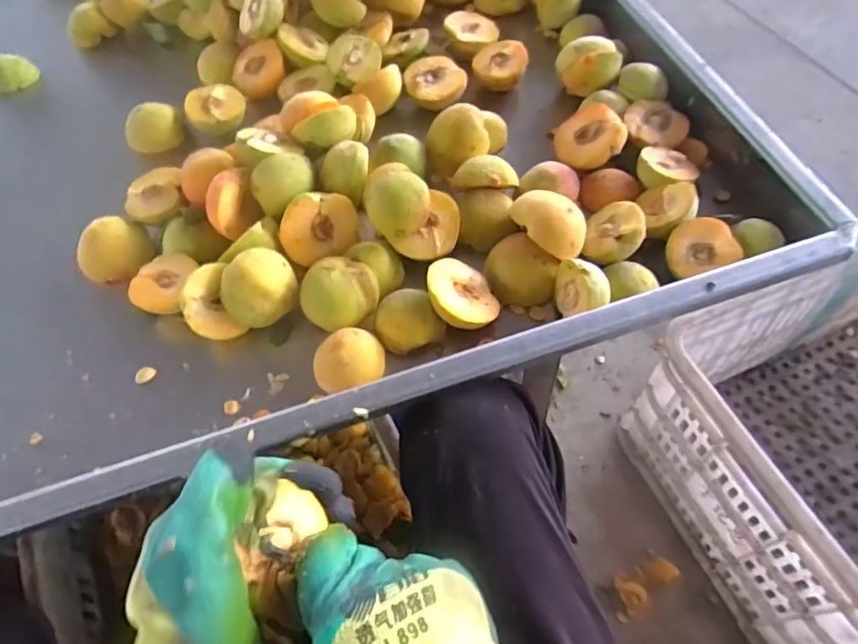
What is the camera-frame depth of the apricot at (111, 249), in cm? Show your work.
Edges: (76, 249), (154, 249)
Physical size across the view ≈ 7.3 cm
Size in the image = 154 - 76 = 78 px
Focal length ≈ 580 px
Distance = focal length · physical size / size in the image = 580 · 7.3 / 78 = 54.3 cm
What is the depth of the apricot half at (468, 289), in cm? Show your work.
Edges: (429, 299), (497, 299)
Physical size across the view ≈ 5.6 cm
Size in the image = 497 - 429 = 68 px
Distance = focal length · physical size / size in the image = 580 · 5.6 / 68 = 47.8 cm
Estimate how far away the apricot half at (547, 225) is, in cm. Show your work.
Edges: (519, 196), (581, 251)
Physical size across the view ≈ 7.0 cm
Size in the image = √((581 - 519)² + (251 - 196)²) = 83 px
Distance = focal length · physical size / size in the image = 580 · 7.0 / 83 = 48.9 cm
